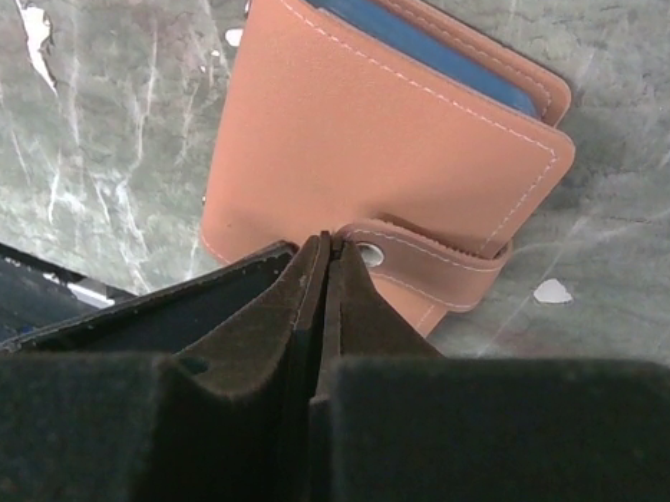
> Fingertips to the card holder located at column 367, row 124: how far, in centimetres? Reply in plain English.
The card holder is 3.3 cm away.
